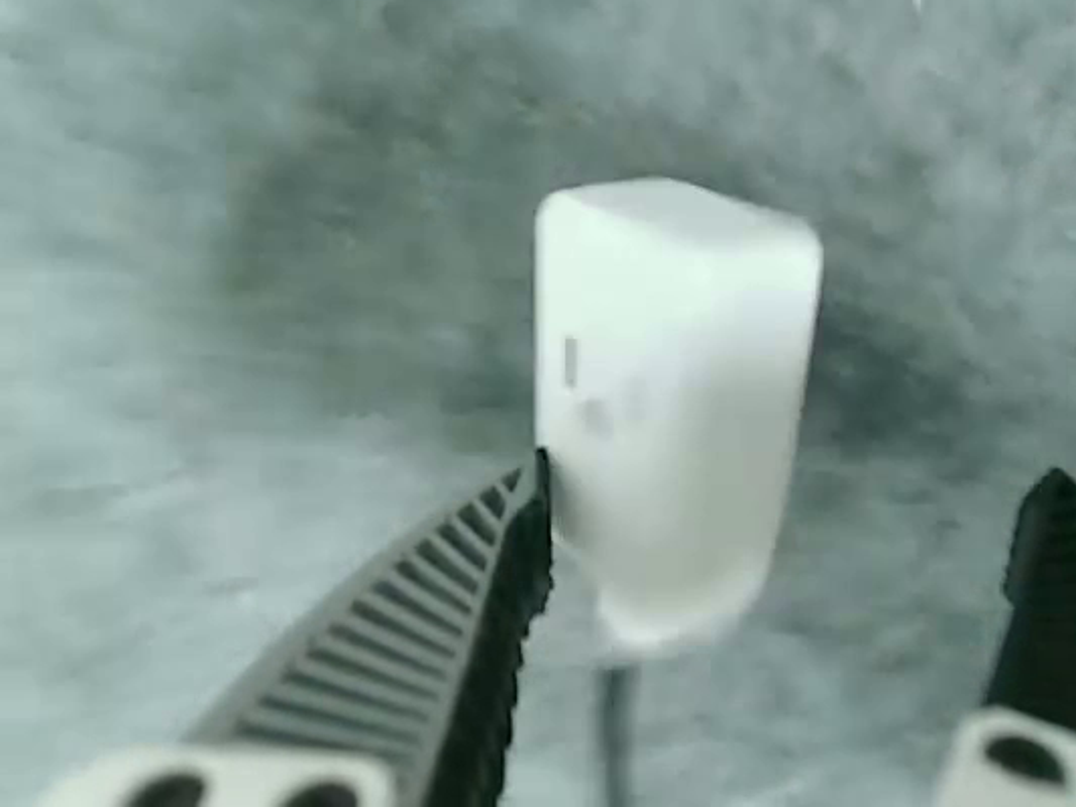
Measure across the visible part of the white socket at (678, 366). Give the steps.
Physical size ≈ 6.1 cm
Edges: (678, 182), (678, 640)
Size in the image = 640 − 182 = 458 px
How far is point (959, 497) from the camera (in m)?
0.14
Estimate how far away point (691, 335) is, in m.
0.10
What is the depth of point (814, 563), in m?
0.15
